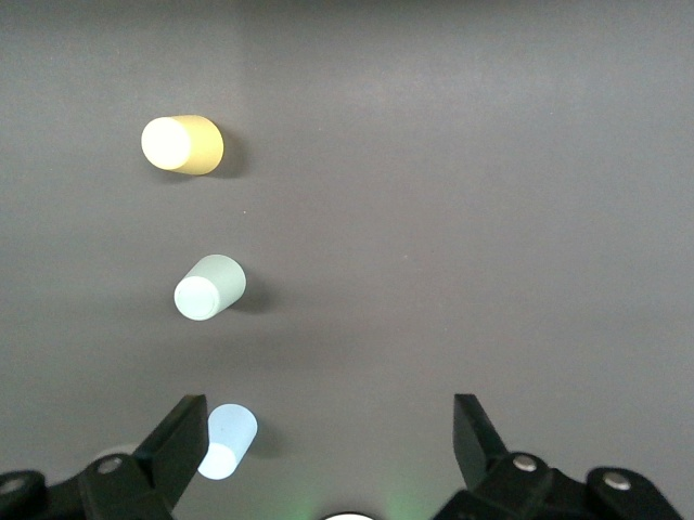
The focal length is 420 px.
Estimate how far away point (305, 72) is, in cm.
52.2
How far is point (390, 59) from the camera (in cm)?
51.7
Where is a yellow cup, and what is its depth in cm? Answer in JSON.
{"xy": [179, 143], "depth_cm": 46.4}
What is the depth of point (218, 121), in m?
0.54
